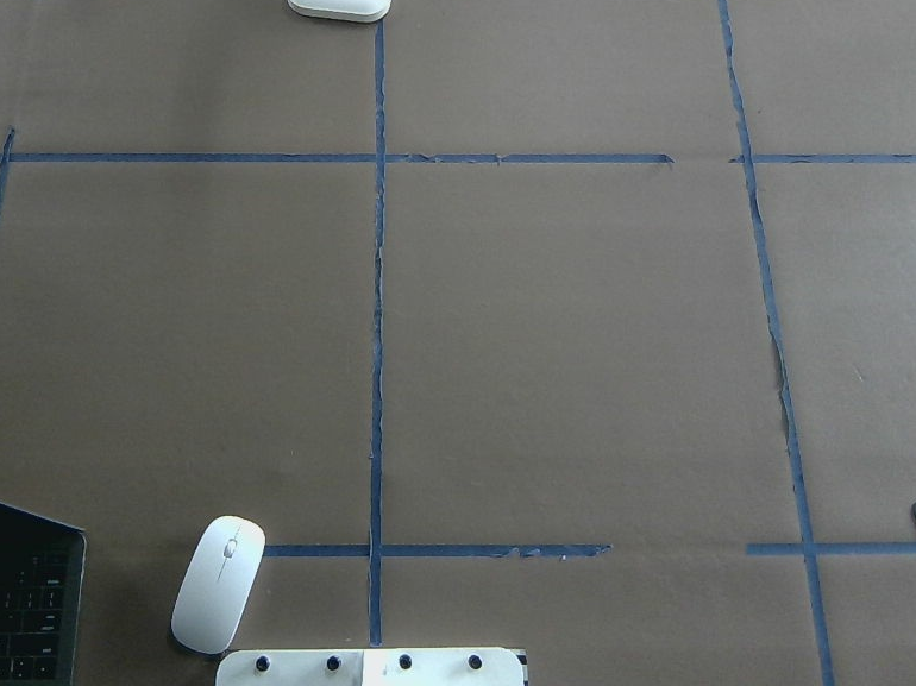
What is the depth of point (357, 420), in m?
0.796
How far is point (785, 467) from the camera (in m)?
0.787
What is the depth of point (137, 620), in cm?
73.4
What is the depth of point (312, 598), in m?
0.739
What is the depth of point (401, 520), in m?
0.763
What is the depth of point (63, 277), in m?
0.850
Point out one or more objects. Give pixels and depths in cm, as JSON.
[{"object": "white computer mouse", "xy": [226, 559], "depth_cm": 73.2}]
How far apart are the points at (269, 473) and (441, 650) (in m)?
0.219
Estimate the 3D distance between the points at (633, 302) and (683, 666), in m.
0.334
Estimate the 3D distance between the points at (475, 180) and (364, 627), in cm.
45.2
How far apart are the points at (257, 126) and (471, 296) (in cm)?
30.0
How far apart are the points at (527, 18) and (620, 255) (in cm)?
30.5
